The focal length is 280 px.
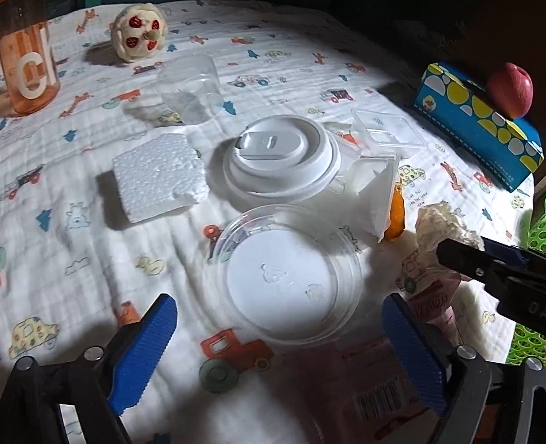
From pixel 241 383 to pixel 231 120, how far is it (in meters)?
0.23

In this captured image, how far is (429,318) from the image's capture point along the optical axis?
0.15 m

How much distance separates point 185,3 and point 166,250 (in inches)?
22.67

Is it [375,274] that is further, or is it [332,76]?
[332,76]

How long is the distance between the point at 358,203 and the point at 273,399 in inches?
5.40

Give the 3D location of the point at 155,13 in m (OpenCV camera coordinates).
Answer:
(-0.162, -0.284, 0.272)

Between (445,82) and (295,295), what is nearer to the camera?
(295,295)

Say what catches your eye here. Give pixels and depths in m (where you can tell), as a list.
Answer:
- pink wrapper [368, 388]: 0.131 m
- paper ball [444, 226]: 0.169 m
- clear round plastic lid [287, 275]
- bottle [24, 46]
- clear cup [191, 89]
- white cup lid [283, 154]: 0.199 m

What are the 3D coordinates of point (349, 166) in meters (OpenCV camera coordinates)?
(0.060, -0.044, 0.208)

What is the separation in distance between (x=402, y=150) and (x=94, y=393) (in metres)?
0.34

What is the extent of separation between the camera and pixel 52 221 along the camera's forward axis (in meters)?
0.16

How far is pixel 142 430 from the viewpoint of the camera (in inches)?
4.26

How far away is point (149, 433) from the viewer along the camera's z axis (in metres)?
0.11

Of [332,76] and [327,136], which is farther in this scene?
[332,76]

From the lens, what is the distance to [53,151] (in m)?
0.20

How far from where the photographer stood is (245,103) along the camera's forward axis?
0.28m

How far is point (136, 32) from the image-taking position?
0.869ft

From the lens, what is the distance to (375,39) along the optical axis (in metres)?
0.61
